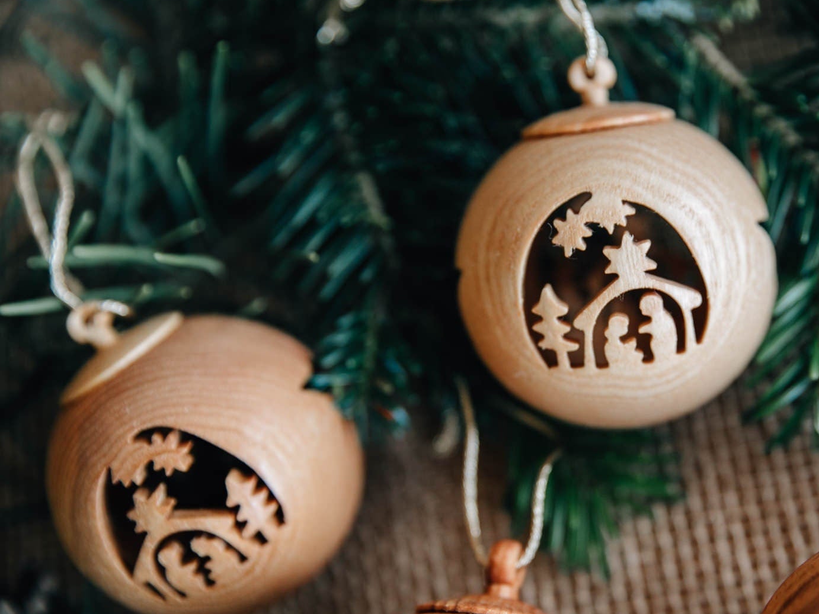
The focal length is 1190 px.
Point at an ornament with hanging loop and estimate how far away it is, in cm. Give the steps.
Position in the image: (188, 443)
Edge pixels: (20, 149), (276, 594)
Size in the image = sqrt((276 - 20)^2 + (594 - 149)^2) = 513 px
Physical size ≈ 9.6 cm
Distance = focal length * physical size / size in the image = 1190 * 9.6 / 513 = 22.3 cm
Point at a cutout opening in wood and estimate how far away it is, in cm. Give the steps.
Position in the image: (611, 288)
Edge pixels: (531, 246), (703, 334)
Size in the image = sqrt((703 - 531)^2 + (334 - 246)^2) = 193 px
Physical size ≈ 3.5 cm
Distance = focal length * physical size / size in the image = 1190 * 3.5 / 193 = 21.6 cm
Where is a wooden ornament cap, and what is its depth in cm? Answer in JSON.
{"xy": [501, 594], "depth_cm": 21.8}
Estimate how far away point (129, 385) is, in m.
0.222
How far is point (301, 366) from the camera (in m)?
0.233
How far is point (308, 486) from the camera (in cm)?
22.3
